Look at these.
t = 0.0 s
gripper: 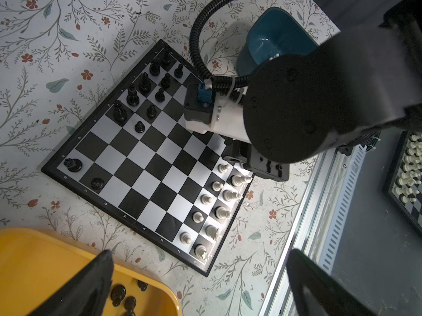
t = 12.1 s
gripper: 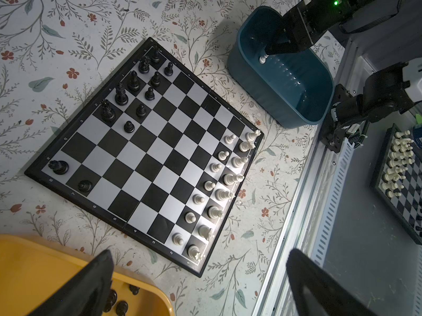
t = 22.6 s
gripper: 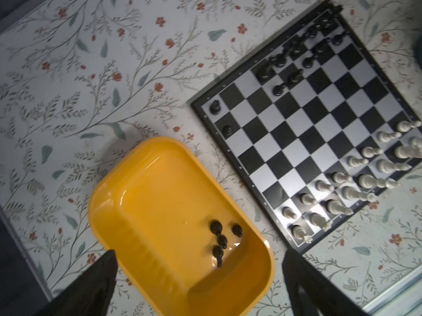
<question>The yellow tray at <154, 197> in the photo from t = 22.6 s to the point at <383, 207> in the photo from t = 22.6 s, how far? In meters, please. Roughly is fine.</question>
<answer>Roughly 0.38 metres in a straight line.</answer>
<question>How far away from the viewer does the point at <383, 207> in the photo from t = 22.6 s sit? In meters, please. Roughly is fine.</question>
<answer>Somewhere near 0.31 metres.</answer>
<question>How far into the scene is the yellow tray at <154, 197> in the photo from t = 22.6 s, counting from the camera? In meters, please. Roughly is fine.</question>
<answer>Close to 0.29 metres.</answer>
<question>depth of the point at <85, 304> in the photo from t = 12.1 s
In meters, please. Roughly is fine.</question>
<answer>Depth: 0.07 metres.</answer>
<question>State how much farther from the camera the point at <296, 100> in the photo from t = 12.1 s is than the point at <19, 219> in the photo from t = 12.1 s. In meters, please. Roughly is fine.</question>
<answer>Approximately 0.25 metres.</answer>
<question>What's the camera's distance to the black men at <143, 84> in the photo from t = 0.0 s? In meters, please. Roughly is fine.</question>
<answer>Close to 0.29 metres.</answer>
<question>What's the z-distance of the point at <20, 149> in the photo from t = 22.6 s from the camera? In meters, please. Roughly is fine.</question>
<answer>Close to 0.29 metres.</answer>
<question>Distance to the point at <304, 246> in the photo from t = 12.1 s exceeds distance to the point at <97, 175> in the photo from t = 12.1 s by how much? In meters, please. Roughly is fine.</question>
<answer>About 0.15 metres further away.</answer>
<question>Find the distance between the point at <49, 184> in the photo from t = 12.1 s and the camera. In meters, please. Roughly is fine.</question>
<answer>0.22 metres or so.</answer>
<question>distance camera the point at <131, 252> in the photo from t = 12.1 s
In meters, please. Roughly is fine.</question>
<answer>Approximately 0.26 metres.</answer>
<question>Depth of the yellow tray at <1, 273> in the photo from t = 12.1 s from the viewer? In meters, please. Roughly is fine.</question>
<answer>Maybe 0.20 metres.</answer>
